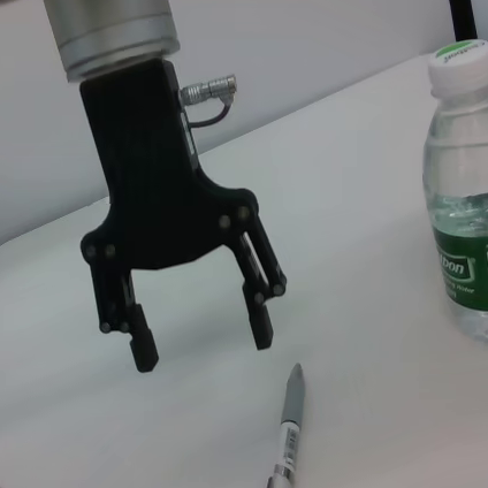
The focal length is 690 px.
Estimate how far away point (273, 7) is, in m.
0.795
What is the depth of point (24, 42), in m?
0.750
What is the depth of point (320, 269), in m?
0.554
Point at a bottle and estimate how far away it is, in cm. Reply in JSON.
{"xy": [480, 196], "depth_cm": 37.3}
